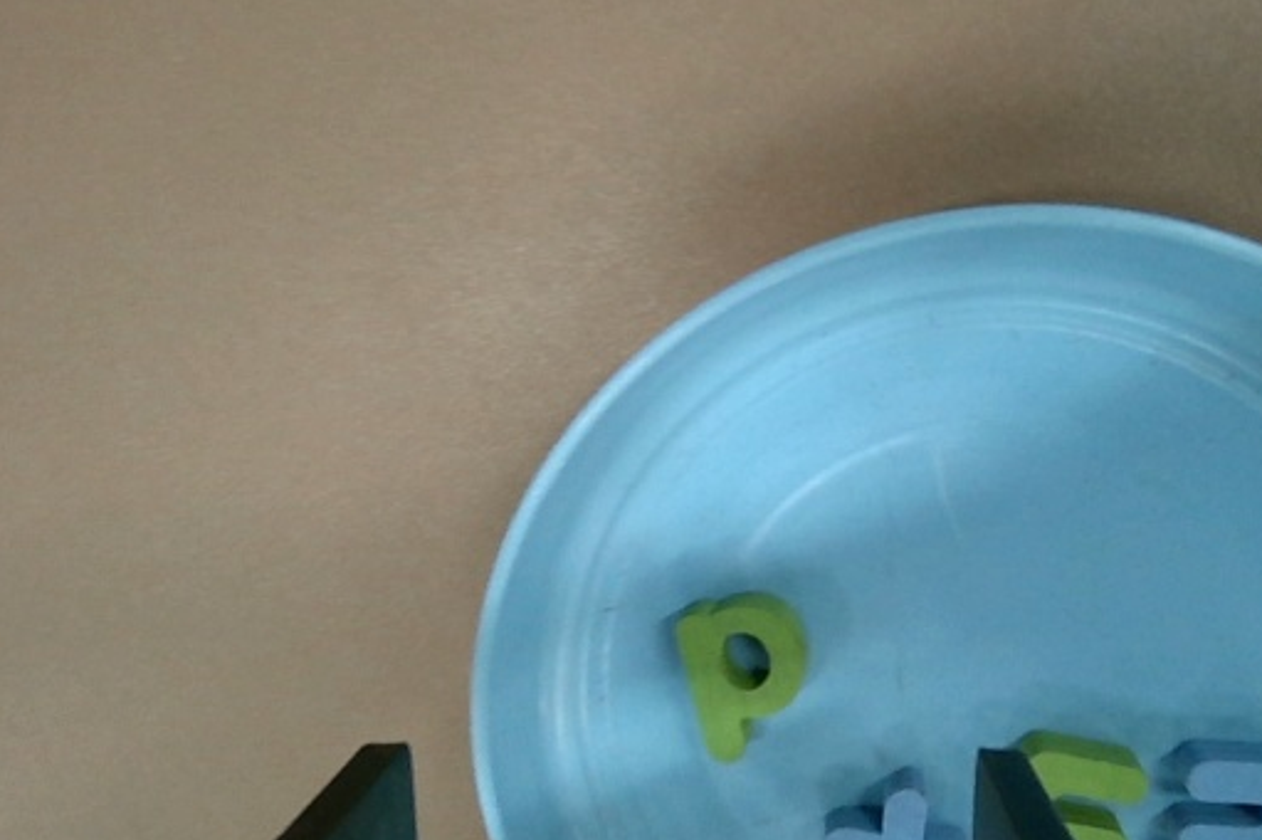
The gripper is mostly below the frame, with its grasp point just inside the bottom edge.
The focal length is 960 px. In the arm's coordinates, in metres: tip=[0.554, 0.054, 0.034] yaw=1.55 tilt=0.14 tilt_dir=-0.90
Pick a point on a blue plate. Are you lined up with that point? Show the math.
Blue plate: pixel (1087, 473)
Going straight down, the gripper lands at: (717, 726)
Error right in the image: about 0.071 m
Error up in the image: about 0.050 m
Image right, in the arm's axes = (cos(yaw), sin(yaw)) = (cos(1.55), sin(1.55)) = (0.021, 1.000)
Image up, in the arm's axes = (-sin(yaw), cos(yaw)) = (-1.000, 0.021)
Move = error right * image right + error up * image up = 0.071 * (0.021, 1.000) + 0.050 * (-1.000, 0.021) = (-0.049, 0.072) m
New position = tip + move = (0.554, 0.054) + (-0.049, 0.072) = (0.505, 0.126) m
Distance to move = sqrt((-0.049)^2 + 0.072^2) = 0.087 m
Lined up (within 0.02 m)? 0.087 >= 0.02, so no
